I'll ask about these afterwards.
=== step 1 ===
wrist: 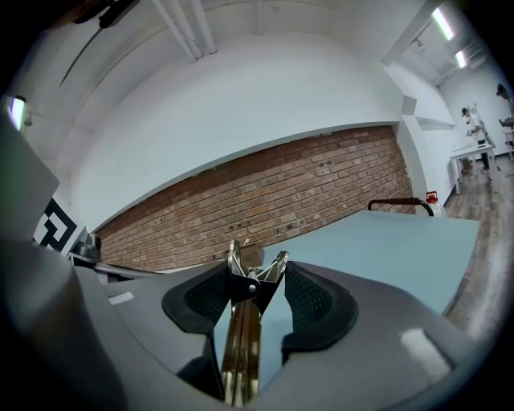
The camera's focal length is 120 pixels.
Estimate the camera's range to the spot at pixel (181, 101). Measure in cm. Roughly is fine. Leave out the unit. 72
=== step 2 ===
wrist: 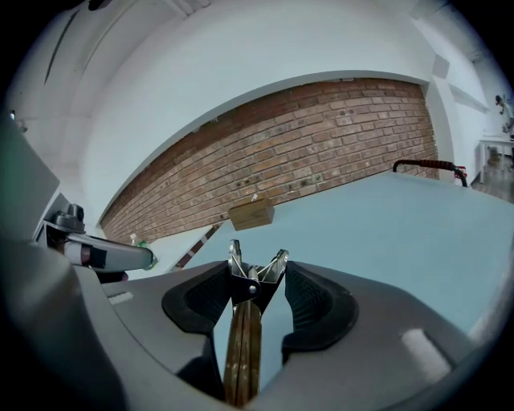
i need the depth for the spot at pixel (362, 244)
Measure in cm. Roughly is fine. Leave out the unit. 23
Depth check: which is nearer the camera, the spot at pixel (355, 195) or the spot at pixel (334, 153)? spot at pixel (355, 195)
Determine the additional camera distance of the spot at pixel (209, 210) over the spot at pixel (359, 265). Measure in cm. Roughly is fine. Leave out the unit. 66
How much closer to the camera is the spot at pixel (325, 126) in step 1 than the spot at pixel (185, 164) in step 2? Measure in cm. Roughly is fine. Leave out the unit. 11
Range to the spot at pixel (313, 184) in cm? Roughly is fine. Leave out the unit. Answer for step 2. 69
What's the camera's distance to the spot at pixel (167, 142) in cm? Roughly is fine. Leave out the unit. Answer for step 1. 72
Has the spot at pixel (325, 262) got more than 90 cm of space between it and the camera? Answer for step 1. No
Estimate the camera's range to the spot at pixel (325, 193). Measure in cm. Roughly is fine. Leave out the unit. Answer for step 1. 80
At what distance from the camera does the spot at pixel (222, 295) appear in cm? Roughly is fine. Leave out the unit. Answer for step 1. 9
